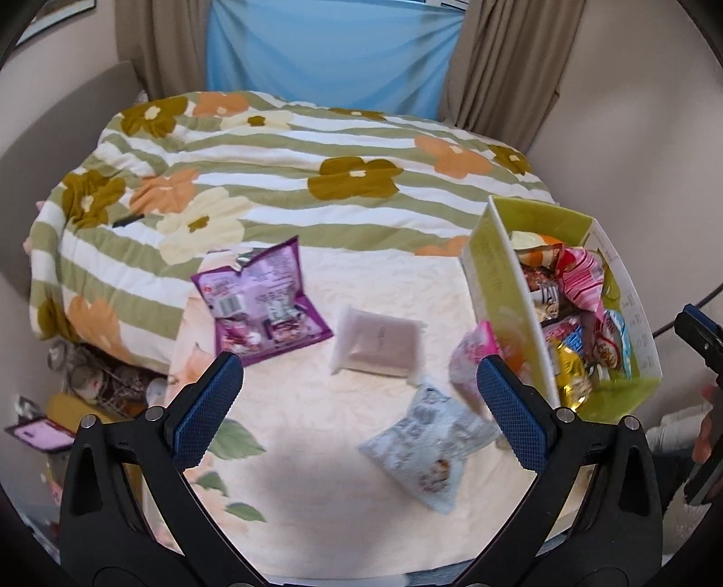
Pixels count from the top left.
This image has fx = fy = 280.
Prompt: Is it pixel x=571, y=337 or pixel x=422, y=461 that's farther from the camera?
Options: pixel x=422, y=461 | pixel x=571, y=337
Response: pixel x=571, y=337

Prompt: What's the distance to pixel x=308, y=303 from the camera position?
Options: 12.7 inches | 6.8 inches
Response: 12.7 inches

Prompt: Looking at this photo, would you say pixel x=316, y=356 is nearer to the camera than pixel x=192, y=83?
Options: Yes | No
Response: Yes

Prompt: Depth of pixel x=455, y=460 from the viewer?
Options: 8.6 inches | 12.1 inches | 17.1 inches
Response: 8.6 inches

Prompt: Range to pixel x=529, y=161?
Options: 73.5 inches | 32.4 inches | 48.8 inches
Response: 48.8 inches

